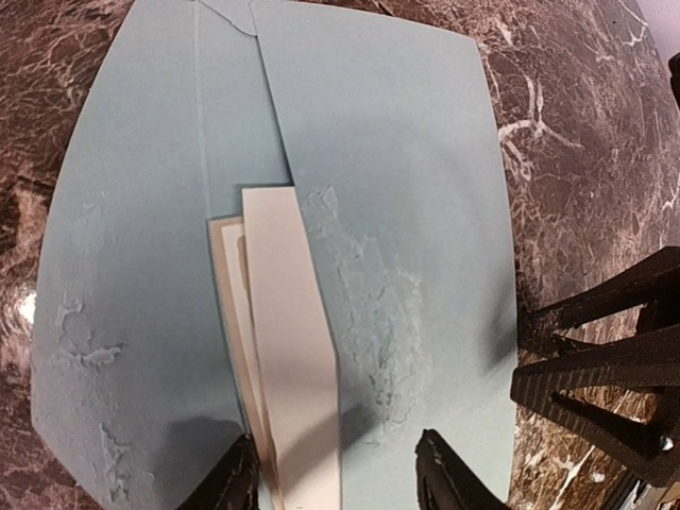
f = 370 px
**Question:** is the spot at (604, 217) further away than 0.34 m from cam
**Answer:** No

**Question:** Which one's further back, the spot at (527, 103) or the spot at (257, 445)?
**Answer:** spot at (527, 103)

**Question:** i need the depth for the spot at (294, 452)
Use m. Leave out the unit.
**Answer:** 0.099

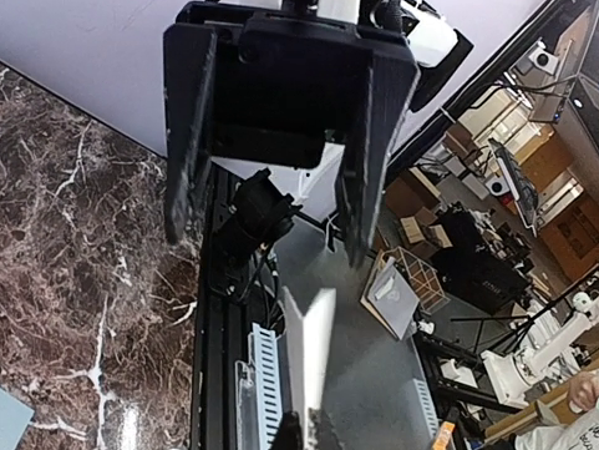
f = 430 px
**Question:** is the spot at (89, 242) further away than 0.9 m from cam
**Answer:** No

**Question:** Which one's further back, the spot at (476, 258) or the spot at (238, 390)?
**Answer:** spot at (476, 258)

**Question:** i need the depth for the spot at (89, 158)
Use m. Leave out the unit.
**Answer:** 0.568

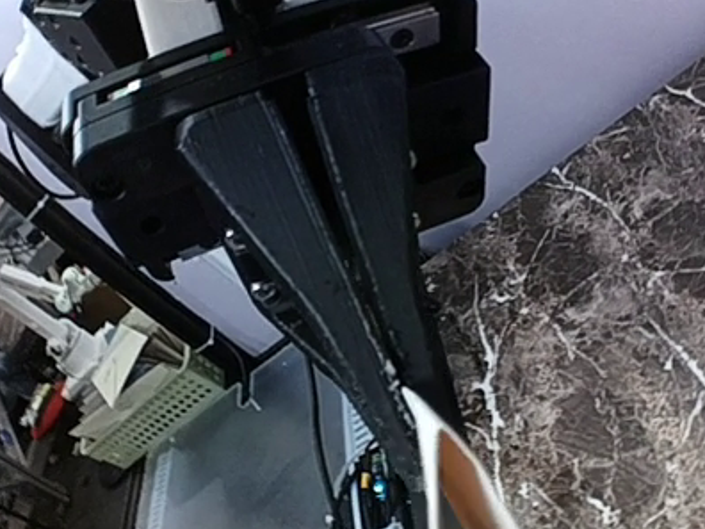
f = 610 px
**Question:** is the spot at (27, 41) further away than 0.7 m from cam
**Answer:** No

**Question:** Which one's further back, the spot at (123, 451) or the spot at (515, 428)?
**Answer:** spot at (123, 451)

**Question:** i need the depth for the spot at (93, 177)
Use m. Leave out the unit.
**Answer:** 0.120

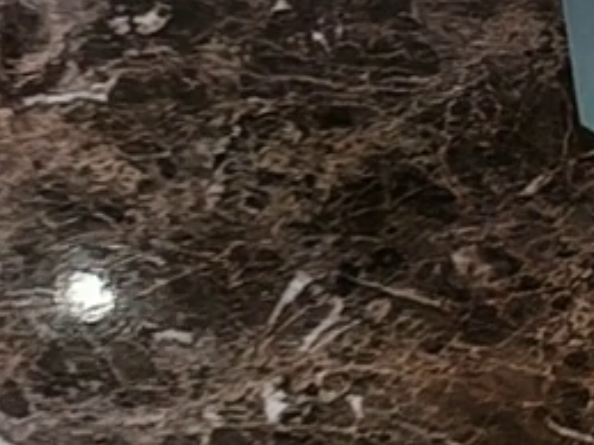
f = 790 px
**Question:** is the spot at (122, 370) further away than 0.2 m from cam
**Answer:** Yes

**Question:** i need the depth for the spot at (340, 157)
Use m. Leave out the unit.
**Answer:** 0.296

